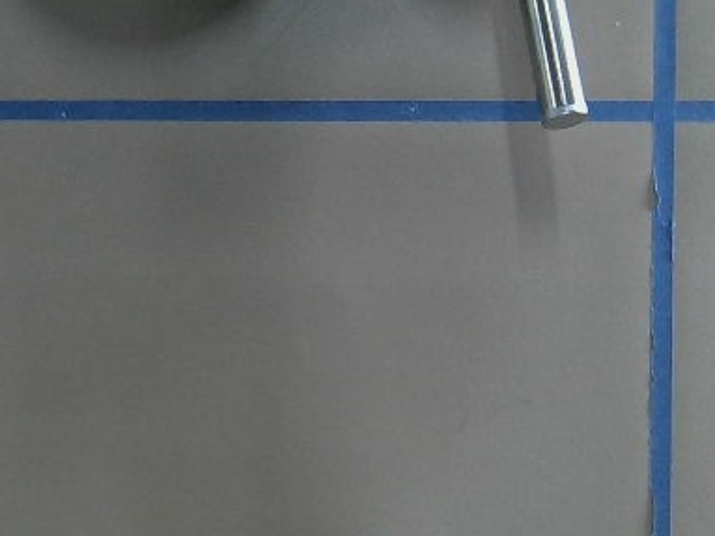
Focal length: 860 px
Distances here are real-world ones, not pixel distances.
Calculate the distance from the spot at column 518, row 452 to the spot at column 661, row 42. Answer: 8.1 in
The spot at column 644, row 516 — depth? Answer: 15.9 in
Distance of the spot at column 51, row 337 from the lens? Answer: 16.3 in
Where along the depth axis is the spot at column 622, row 385, counting from the camera? Answer: 16.1 in
Could you tell me how far apart the spot at column 712, row 495 and the spot at column 536, row 318 really are? Answer: 4.6 in
Checking: how far is the spot at column 661, row 42 from my camera right now? Answer: 16.6 in
